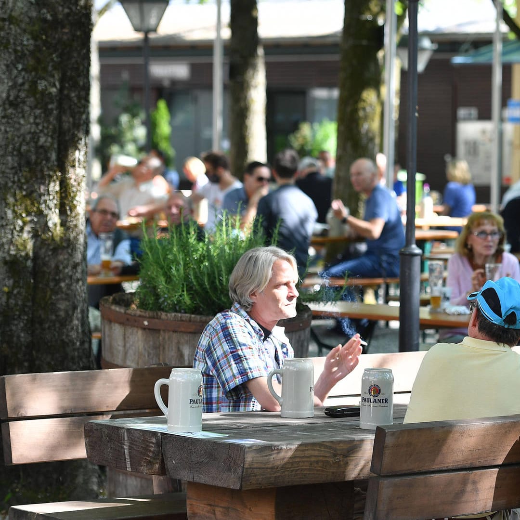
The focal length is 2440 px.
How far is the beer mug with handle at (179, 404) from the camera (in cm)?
709.8
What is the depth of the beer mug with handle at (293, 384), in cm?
789.5
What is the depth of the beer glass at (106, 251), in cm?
1778.1
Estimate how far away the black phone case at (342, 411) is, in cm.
807.8
